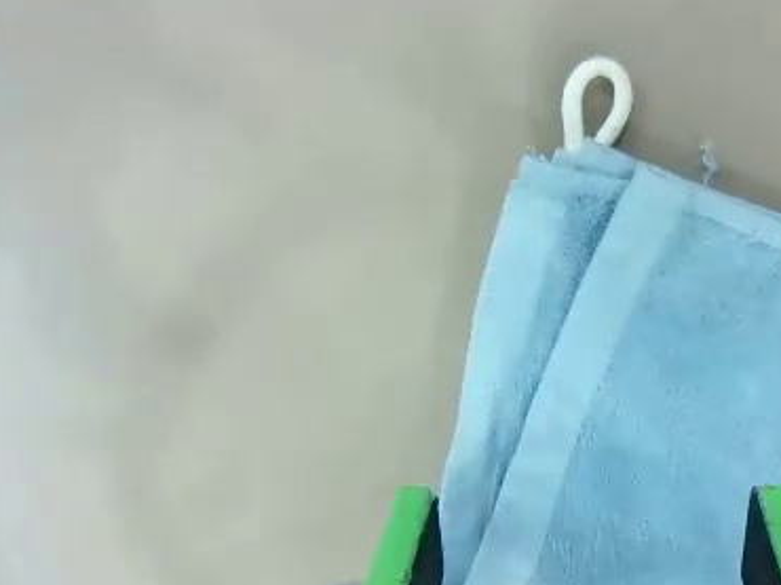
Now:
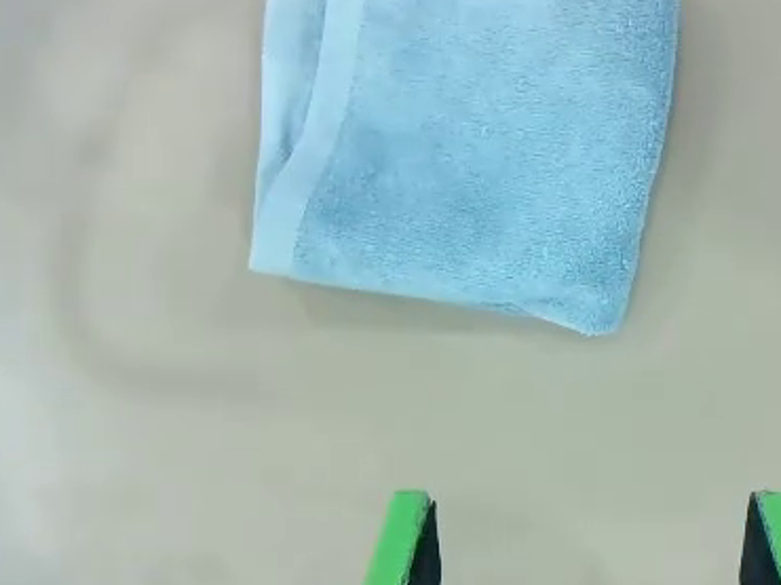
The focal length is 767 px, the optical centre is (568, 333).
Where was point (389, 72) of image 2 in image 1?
[655, 383]
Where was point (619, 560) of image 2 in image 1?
out of view
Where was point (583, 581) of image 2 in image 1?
out of view
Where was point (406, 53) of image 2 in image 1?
[685, 366]
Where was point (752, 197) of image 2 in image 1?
out of view
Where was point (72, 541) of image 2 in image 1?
out of view
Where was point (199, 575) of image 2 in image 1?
out of view
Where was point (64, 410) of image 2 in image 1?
out of view
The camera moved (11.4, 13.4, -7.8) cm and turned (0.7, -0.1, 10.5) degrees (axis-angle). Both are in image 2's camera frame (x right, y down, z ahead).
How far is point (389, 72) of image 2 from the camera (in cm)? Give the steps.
Match in image 1: (655, 383)
Lens distortion: too large to triangulate
Depth by eye ≈ 33.1 cm
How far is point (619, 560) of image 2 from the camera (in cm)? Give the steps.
Match in image 1: out of view, so can't triangulate
Depth by eye ≈ 41.9 cm
